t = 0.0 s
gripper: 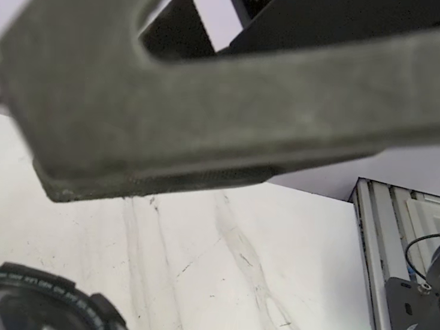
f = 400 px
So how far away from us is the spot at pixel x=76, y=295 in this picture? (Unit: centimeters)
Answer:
9.3 cm.
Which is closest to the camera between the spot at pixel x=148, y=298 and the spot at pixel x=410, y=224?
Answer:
The spot at pixel x=148, y=298.
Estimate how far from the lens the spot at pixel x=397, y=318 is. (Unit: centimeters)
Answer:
44.8 cm.
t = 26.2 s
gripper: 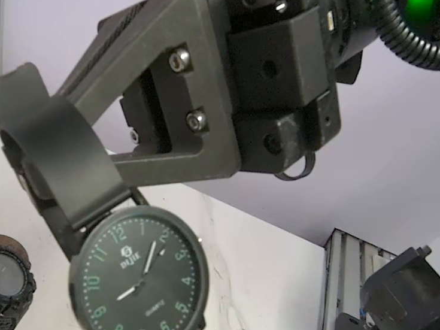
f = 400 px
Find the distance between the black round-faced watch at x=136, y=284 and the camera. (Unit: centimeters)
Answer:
11.0 cm.
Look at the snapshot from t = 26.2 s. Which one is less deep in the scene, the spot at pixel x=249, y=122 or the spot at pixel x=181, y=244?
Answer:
The spot at pixel x=181, y=244.
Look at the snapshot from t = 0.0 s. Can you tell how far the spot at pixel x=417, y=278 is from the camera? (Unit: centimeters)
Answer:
51.9 cm.
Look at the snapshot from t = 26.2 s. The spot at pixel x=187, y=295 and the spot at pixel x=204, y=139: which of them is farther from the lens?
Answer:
The spot at pixel x=204, y=139.
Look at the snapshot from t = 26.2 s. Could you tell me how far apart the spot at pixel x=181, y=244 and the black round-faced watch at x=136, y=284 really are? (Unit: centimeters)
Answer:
1.8 cm.
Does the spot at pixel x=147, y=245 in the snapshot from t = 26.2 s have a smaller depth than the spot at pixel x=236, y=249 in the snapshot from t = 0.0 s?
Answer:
Yes.
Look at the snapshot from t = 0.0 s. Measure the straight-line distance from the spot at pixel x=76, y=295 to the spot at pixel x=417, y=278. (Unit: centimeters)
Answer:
50.8 cm.
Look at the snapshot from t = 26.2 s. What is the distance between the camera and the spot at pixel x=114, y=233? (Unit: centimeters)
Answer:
11.0 cm.
